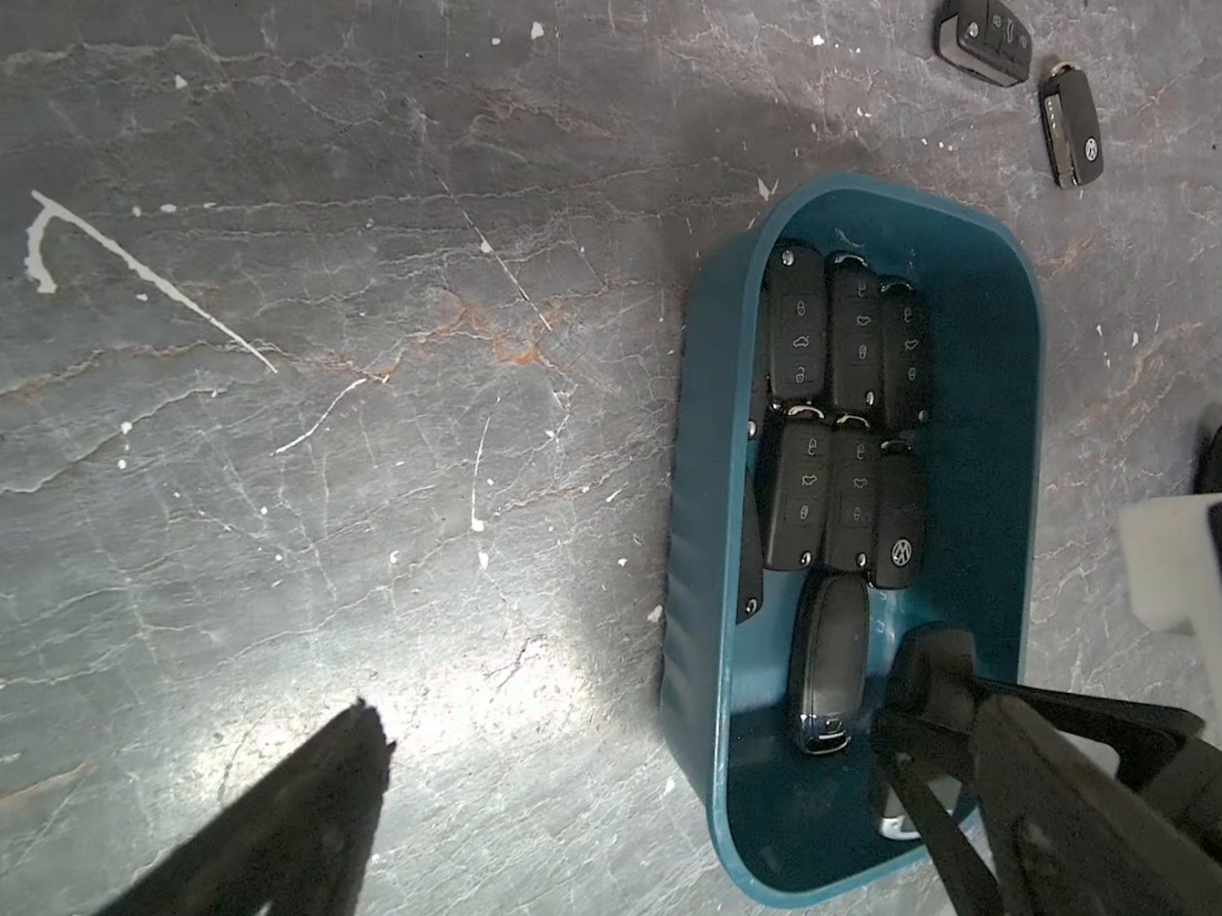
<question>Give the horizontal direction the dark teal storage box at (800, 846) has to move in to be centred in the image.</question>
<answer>left</answer>
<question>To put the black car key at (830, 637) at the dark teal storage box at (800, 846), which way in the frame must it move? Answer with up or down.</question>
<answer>down</answer>
